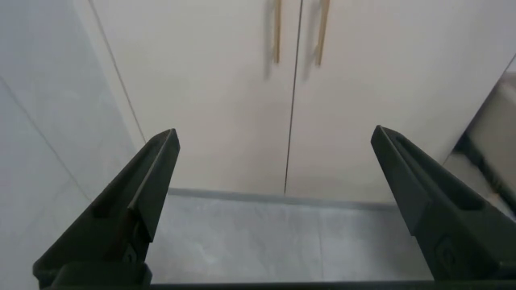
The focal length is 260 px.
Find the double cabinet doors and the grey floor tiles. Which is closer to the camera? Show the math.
Double cabinet doors: pixel (364, 105), depth ≈ 57.4 cm
Grey floor tiles: pixel (266, 234), depth ≈ 84.0 cm
Comparison: 57.4 < 84.0
Closer to the camera: double cabinet doors
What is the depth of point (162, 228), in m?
0.852
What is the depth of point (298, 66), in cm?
53.0
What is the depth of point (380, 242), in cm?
81.1
